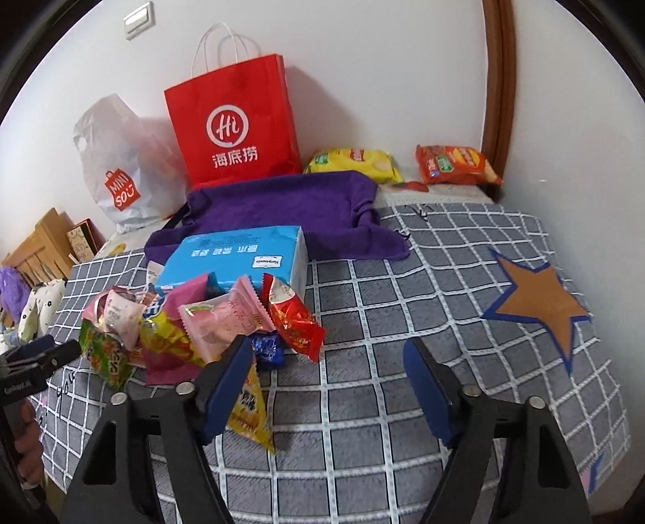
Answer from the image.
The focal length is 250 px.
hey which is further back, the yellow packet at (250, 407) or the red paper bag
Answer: The red paper bag.
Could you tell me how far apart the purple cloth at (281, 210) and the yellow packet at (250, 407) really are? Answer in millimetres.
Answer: ~322 mm.
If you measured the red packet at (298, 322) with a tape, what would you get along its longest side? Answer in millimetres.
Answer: ~78 mm.
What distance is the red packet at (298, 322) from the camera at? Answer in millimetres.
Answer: ~182 mm.
